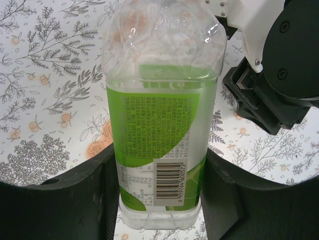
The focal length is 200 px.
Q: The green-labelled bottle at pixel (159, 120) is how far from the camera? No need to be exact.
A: Around 0.09 meters
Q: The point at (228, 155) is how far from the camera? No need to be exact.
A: Around 0.32 meters
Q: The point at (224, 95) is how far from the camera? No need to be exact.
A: Around 0.31 meters
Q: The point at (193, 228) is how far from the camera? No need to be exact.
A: Around 0.31 meters
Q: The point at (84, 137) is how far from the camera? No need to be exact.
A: Around 0.29 meters
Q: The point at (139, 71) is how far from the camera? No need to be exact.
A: Around 0.08 meters
